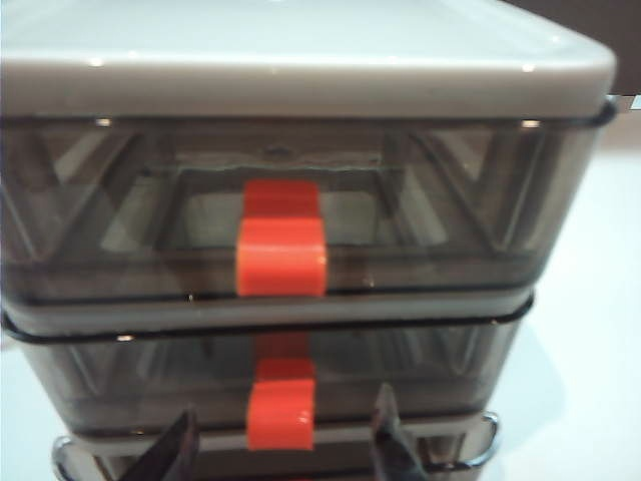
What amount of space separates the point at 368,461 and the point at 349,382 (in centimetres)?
3.5

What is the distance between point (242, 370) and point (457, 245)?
2.47 inches

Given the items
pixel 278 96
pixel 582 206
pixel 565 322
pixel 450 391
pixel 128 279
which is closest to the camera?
pixel 278 96

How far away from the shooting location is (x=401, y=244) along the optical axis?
101 mm

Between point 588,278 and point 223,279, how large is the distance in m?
0.269

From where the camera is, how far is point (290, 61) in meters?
0.078

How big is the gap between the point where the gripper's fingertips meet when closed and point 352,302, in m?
0.031

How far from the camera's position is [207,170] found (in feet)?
0.288

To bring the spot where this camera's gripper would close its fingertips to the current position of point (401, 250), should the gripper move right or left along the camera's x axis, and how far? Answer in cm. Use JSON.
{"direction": "right", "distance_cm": 2.5}

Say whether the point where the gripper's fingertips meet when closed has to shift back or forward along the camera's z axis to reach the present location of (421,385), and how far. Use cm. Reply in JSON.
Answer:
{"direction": "forward", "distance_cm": 3.2}

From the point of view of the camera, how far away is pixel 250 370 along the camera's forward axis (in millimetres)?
118

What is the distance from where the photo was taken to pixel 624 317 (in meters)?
0.263

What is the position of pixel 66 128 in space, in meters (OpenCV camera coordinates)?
(-0.046, -0.020, 0.080)

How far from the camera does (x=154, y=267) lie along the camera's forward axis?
0.098 meters

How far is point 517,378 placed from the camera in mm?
224

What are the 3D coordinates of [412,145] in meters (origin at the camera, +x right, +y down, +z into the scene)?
(0.016, -0.019, 0.088)

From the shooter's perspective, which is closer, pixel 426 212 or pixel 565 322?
pixel 426 212

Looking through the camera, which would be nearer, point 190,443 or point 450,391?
point 190,443

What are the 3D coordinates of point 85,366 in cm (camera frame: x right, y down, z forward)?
(-5.9, 3.0, 11.2)

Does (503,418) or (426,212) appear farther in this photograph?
(503,418)

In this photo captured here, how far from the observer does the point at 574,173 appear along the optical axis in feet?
0.316

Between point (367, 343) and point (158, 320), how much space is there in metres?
0.051

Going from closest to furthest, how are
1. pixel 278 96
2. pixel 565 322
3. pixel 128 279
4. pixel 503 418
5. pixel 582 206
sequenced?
pixel 278 96
pixel 128 279
pixel 503 418
pixel 565 322
pixel 582 206

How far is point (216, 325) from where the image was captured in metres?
0.108

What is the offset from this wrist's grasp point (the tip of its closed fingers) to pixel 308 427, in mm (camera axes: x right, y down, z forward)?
(5, 5, 10)

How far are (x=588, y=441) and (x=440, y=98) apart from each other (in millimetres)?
185

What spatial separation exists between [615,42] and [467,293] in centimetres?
49.8
